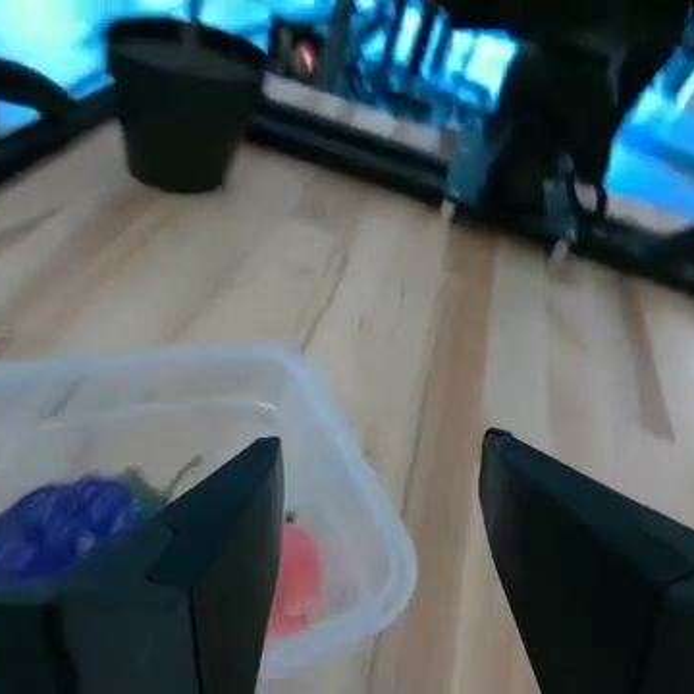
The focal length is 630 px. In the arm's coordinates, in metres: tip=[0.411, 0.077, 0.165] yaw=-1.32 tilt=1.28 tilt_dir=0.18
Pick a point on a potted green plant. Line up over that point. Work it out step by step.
Potted green plant: at (184, 66)
Spot straight below the gripper: below the image
Offset right in the image: about -0.101 m
Offset up in the image: about 0.394 m
Image right, in the arm's axes = (cos(yaw), sin(yaw)) = (cos(-1.32), sin(-1.32)) = (0.248, -0.969)
Image up, in the arm's axes = (-sin(yaw), cos(yaw)) = (0.969, 0.248)
Move = offset right * image right + offset up * image up = -0.101 * (0.248, -0.969) + 0.394 * (0.969, 0.248) = (0.357, 0.196) m
Target = tip + move = (0.411, 0.077) + (0.357, 0.196) = (0.768, 0.273) m
Distance to move = sqrt(0.357^2 + 0.196^2) = 0.407 m
Lined up to begin with (within 0.02 m)? 0.407 >= 0.02, so no
